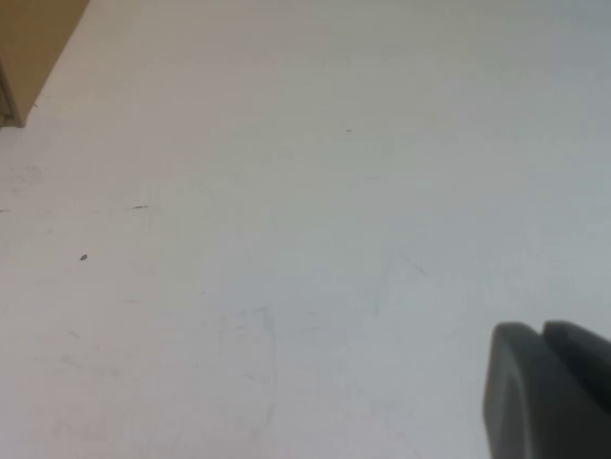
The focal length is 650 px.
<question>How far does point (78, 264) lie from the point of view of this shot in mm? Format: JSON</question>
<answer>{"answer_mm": 333}</answer>
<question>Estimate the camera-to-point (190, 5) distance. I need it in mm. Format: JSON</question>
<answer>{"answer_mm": 612}</answer>
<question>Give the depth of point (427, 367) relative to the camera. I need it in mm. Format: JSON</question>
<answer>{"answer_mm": 278}</answer>
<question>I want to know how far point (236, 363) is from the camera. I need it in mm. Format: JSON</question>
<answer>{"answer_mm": 280}</answer>
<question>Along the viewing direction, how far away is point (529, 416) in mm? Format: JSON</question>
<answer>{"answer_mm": 79}</answer>
